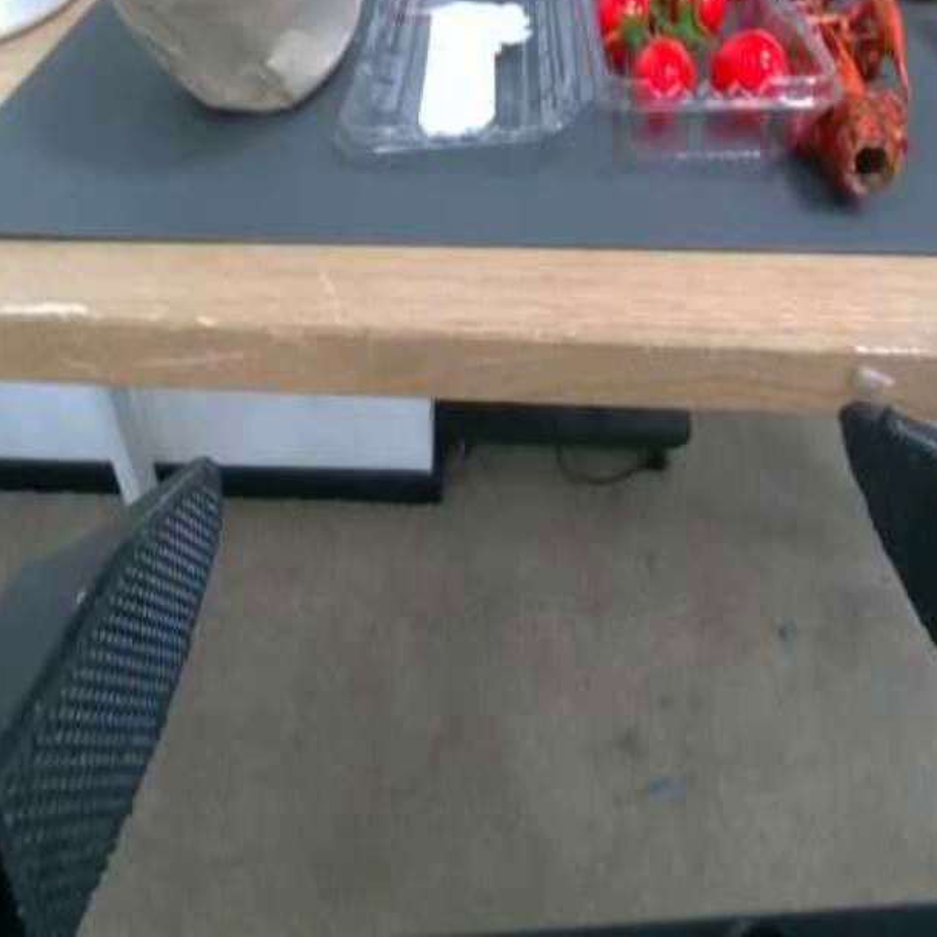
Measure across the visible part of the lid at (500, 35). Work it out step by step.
Physical size ≈ 12.1 cm
Edges: (361, 45), (595, 29)
Apparent size = √((595 - 361)² + (45 - 29)²) = 235 px
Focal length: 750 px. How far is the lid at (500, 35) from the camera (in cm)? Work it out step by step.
Distance from the camera = focal length × physical size / apparent size = 750 × 12.1 / 235 = 38.6 cm
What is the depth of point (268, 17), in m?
0.31
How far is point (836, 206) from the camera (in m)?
0.31
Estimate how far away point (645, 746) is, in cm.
102.9
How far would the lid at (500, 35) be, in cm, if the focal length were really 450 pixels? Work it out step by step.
Distance from the camera = focal length × physical size / apparent size = 450 × 12.1 / 235 = 23.2 cm
